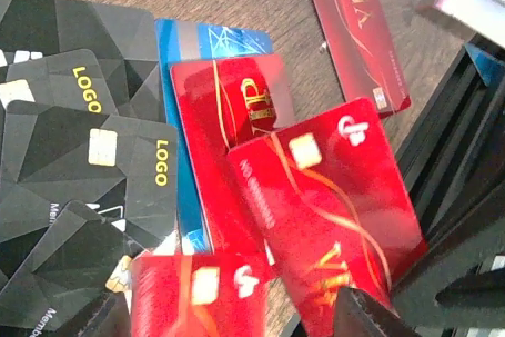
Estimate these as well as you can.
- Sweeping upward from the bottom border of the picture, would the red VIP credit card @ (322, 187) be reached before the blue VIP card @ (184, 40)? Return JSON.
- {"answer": "yes"}
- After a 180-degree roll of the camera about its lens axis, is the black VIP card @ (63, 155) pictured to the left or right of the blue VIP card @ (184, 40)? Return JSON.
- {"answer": "right"}
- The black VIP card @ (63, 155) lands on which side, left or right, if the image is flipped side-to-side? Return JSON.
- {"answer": "right"}
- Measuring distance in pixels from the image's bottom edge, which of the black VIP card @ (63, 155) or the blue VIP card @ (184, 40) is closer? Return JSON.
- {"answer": "the black VIP card"}
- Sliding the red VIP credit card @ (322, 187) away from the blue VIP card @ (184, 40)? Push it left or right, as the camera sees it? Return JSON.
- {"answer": "right"}
